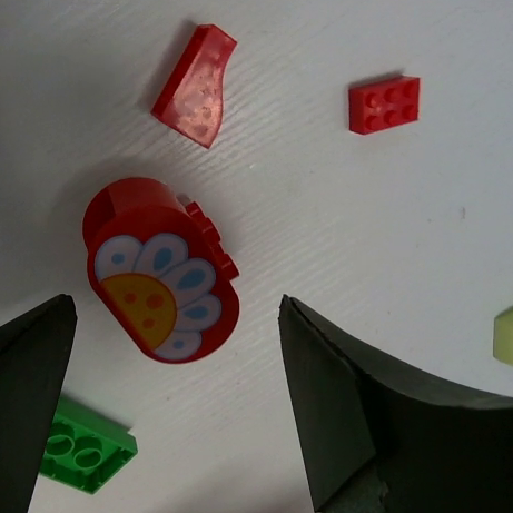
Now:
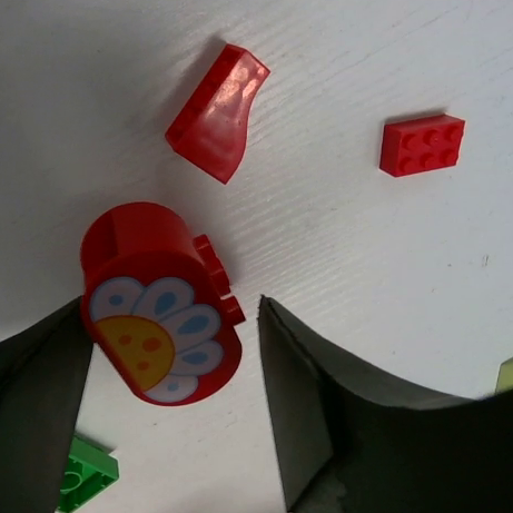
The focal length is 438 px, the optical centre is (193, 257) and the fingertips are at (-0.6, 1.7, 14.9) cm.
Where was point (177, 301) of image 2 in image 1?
[174, 256]
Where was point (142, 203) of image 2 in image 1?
[136, 177]
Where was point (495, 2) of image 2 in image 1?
out of view
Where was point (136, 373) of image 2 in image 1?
[143, 331]
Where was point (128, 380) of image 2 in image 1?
[137, 339]
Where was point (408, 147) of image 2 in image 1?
[372, 105]
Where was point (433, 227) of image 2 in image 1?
[407, 182]
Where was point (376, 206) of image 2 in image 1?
[351, 166]
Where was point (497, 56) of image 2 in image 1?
[442, 18]
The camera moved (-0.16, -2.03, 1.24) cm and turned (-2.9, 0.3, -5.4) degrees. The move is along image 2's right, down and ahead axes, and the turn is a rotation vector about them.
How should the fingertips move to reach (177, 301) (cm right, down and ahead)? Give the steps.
Same point in image 1: (174, 256)
Lens distortion: small
With the camera's turn undone = (174, 256) rotated by (2.9, -0.3, 5.4) degrees = (173, 232)
Shift in y = 232 - 301 = -69 px
Pixels from centre = 232 - 257 = -25 px
Depth = (focal length · move down - pixels from centre · move ahead) / shift = (438 · (-2.03) - (-25) · 1.24) / (-69) = (-889.14 - (-31)) / (-69) = -858.14 / (-69) = 12.4 cm
Right of the camera = (x - centre x) · depth / focal length = (177 - 193) · 12.4 / 438 = -0.5 cm
Down from the camera = (y - centre y) · depth / focal length = (301 - 257) · 12.4 / 438 = 1.2 cm
From the fingertips = (right, down, depth) - fingertips = (-0.5, 1.2, 12.4) - (-0.6, 1.7, 14.9) = (0.1, -0.5, -2.5) cm
Would closing now pinch that exact spot? no
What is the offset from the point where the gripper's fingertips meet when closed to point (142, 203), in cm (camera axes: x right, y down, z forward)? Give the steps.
Same point in image 1: (136, 177)
Lens distortion: small
With the camera's turn undone = (136, 177) rotated by (2.9, -0.3, 5.4) degrees = (142, 149)
Shift in y = 149 - 203 = -54 px
Pixels from centre = 149 - 257 = -108 px
Depth = (focal length · move down - pixels from centre · move ahead) / shift = (438 · (-2.03) - (-108) · 1.24) / (-54) = (-889.14 - (-133.92)) / (-54) = -755.22 / (-54) = 14.0 cm
Right of the camera = (x - centre x) · depth / focal length = (142 - 193) · 14.0 / 438 = -1.6 cm
Down from the camera = (y - centre y) · depth / focal length = (203 - 257) · 14.0 / 438 = -1.7 cm
From the fingertips = (right, down, depth) - fingertips = (-1.6, -1.7, 14.0) - (-0.6, 1.7, 14.9) = (-1.0, -3.4, -0.9) cm
Would closing now pinch that exact spot? no
